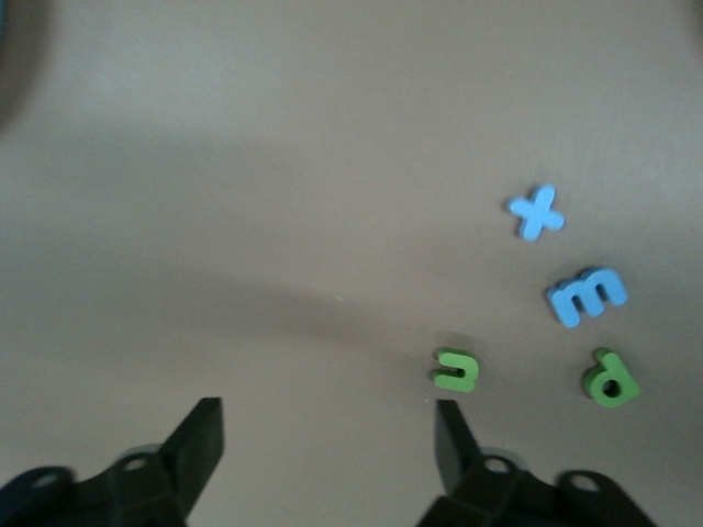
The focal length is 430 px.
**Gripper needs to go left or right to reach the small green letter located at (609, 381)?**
right

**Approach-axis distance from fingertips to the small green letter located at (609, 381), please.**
86 mm

